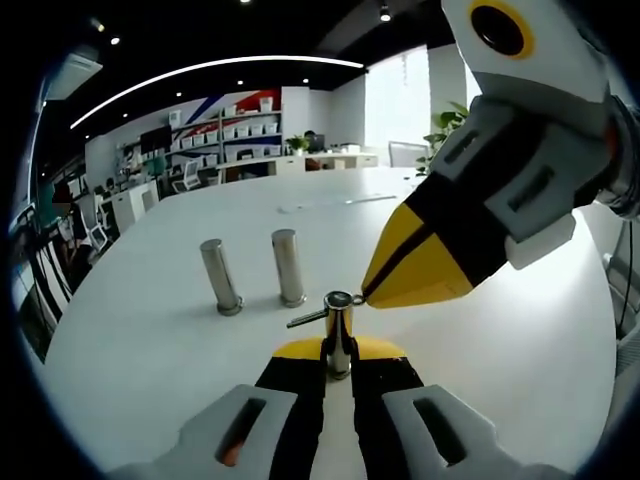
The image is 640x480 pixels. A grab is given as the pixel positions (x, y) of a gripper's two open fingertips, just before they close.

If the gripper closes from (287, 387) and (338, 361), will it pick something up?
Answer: No

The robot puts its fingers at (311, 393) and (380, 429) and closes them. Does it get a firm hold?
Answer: No

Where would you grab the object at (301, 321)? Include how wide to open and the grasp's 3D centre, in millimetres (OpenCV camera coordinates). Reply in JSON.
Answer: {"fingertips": [[304, 334], [305, 368]], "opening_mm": 25, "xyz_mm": [-17, 62, 111]}

